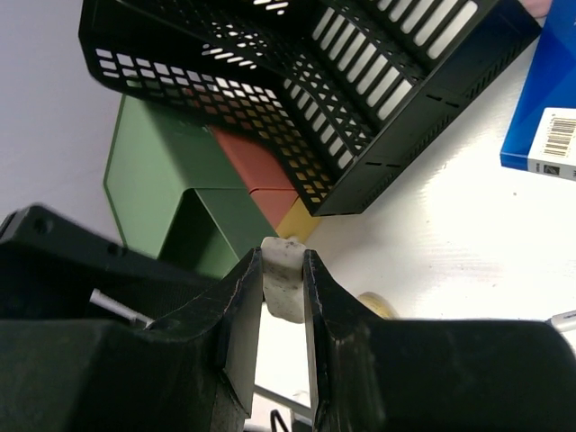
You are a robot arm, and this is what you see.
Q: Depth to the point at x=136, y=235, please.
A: 42.0 cm
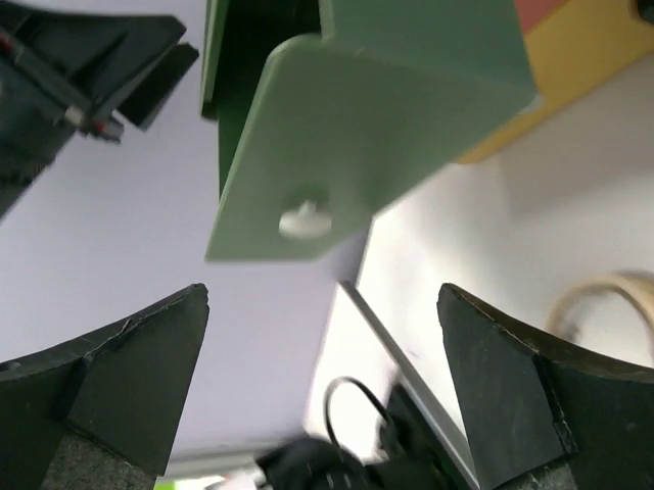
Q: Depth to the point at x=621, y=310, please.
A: 21.6 cm
